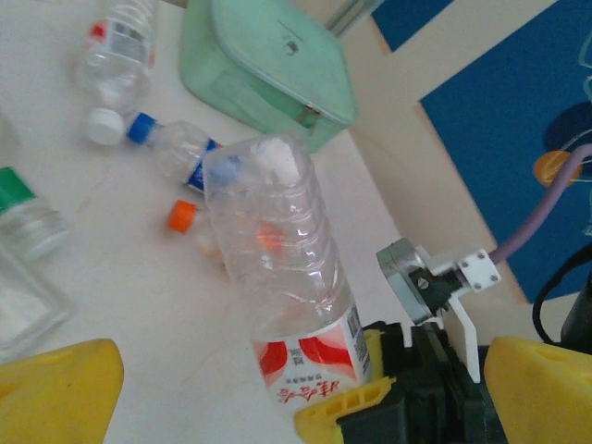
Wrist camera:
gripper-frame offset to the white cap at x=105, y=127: 0.17 meters left; 0.01 meters up; 0.26 meters forward
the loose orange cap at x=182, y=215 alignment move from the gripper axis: 0.11 meters left; 0.07 meters down
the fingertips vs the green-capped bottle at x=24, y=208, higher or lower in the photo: lower
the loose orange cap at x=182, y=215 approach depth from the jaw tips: 0.24 meters
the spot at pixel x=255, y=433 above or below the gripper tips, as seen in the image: below
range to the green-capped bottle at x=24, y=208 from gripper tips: 0.25 meters
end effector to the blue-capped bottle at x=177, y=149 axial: 0.29 meters
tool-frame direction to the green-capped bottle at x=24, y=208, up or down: down
